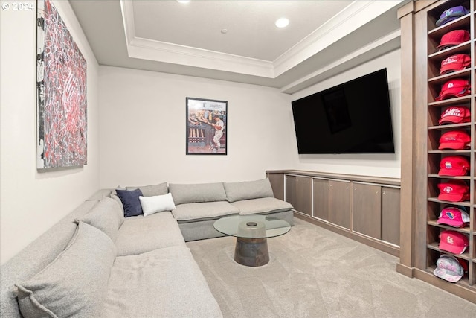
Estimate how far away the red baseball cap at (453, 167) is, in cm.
209.8
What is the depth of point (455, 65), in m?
2.064
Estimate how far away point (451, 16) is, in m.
2.074
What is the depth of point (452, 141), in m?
2.076
